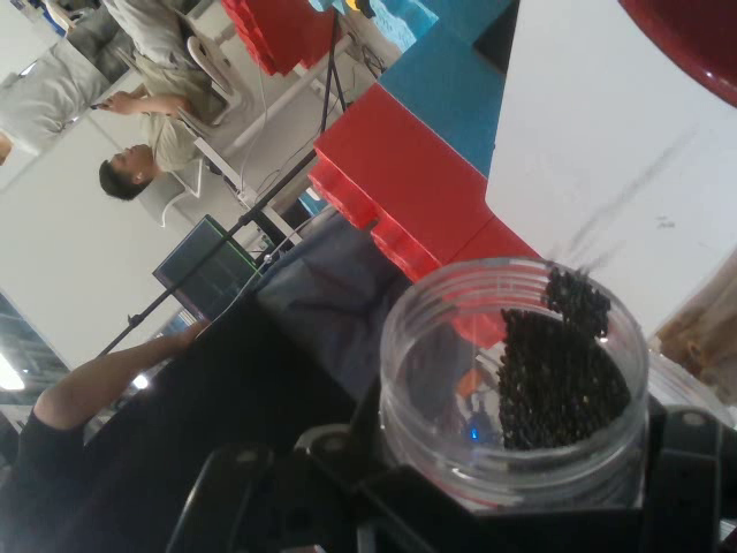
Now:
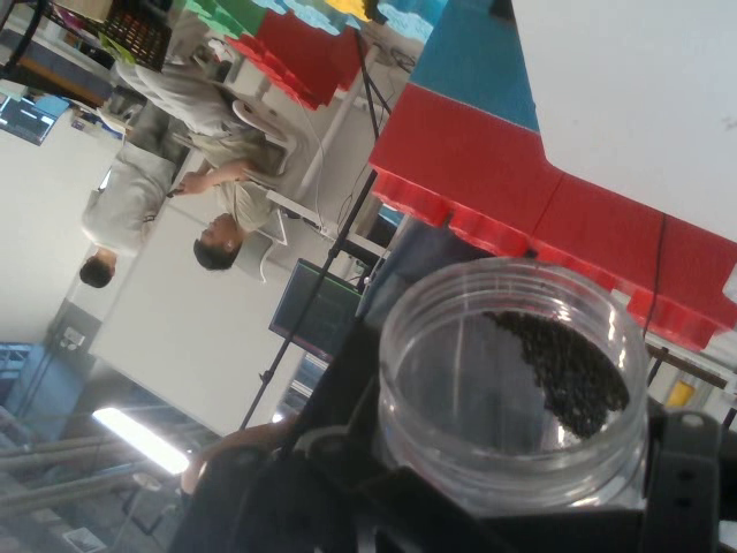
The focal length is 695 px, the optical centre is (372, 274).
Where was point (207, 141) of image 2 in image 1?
[151, 66]
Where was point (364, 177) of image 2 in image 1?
[298, 158]
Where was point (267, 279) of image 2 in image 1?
[167, 225]
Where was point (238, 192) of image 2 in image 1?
[166, 128]
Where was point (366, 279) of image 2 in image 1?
[267, 256]
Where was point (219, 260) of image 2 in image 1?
[122, 189]
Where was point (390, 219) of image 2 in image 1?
[308, 206]
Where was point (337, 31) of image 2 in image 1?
[321, 8]
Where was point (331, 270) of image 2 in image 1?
[235, 236]
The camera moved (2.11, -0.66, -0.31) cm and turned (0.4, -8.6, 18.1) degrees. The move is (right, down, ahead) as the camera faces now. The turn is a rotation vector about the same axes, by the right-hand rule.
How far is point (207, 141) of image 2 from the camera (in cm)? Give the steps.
Match in image 1: (151, 66)
Lens distortion: small
Corrected for the turn = (151, 66) rotated by (-0.4, 8.6, -18.1) degrees = (210, 139)
Disparity in x = 210 - 207 = 3 px, too small to triangulate
Estimated depth ~ 295.2 cm
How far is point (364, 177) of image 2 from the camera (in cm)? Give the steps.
Match in image 1: (298, 158)
Lens distortion: small
Corrected for the turn = (298, 158) rotated by (-0.4, 8.6, -18.1) degrees = (370, 176)
Disparity in x = 370 - 364 = 6 px, too small to triangulate
Estimated depth ~ 282.8 cm
